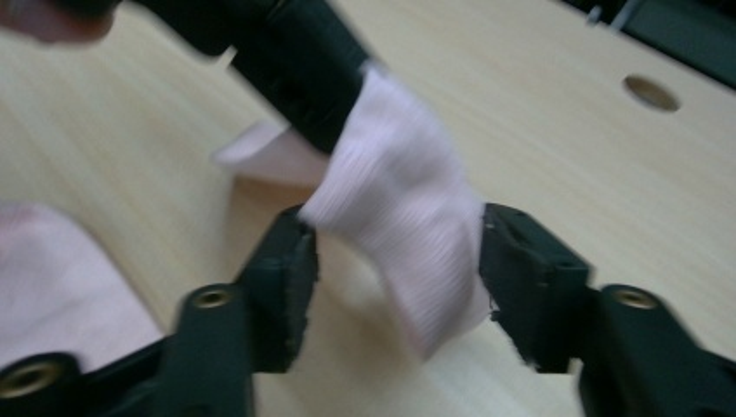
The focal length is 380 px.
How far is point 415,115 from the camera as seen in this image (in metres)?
0.091

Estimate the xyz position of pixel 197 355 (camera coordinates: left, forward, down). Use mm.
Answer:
(22, 49, 19)

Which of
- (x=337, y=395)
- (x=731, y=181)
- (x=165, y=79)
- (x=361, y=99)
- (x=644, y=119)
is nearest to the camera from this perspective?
(x=361, y=99)

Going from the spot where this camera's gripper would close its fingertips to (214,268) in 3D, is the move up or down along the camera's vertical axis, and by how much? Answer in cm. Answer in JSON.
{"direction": "down", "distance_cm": 2.0}

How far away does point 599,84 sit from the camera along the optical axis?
319 millimetres

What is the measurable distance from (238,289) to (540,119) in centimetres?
26.8

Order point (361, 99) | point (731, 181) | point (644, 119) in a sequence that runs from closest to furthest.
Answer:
point (361, 99), point (731, 181), point (644, 119)

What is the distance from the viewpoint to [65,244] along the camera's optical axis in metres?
0.156

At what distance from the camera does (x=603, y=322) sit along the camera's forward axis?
0.199 feet

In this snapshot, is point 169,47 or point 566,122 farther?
point 566,122

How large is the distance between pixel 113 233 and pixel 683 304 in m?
0.283

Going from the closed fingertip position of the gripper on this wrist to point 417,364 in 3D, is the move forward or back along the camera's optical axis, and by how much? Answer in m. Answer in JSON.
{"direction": "forward", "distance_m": 0.043}

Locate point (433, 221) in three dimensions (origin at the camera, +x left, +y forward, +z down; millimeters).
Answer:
(-17, 98, 3)

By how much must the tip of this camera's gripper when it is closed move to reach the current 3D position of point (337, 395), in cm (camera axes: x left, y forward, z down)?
(2.0, 3.1, 6.5)

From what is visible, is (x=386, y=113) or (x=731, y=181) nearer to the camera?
(x=386, y=113)

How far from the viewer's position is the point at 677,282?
0.677 feet

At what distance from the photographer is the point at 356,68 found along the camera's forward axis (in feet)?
0.296

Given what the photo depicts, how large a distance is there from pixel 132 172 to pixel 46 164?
0.039m

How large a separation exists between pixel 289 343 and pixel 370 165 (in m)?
0.040

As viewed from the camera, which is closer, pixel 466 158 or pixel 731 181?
pixel 466 158

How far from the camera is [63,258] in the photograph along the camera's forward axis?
0.152 meters

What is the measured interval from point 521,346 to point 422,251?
35 mm

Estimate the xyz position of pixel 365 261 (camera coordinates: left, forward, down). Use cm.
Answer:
(0.1, 17.9, 2.5)

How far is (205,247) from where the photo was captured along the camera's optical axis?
0.169 meters

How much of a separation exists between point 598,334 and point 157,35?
29.4 centimetres

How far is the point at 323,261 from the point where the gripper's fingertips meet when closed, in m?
0.072

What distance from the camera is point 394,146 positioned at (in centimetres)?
8.7
